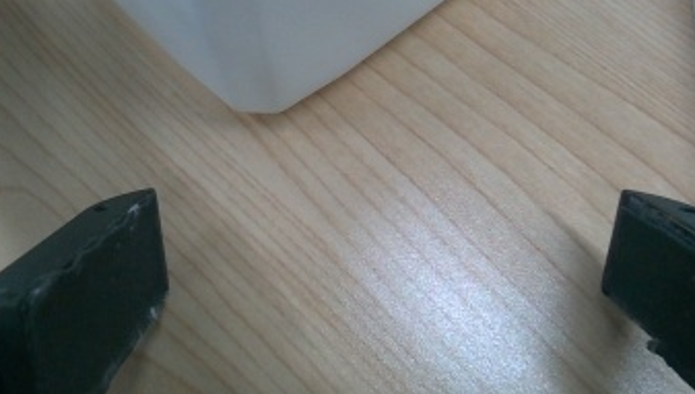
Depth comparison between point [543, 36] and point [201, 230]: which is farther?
Point [543, 36].
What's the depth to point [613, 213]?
Around 105 mm.
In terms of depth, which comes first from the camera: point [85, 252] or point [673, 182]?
Point [85, 252].
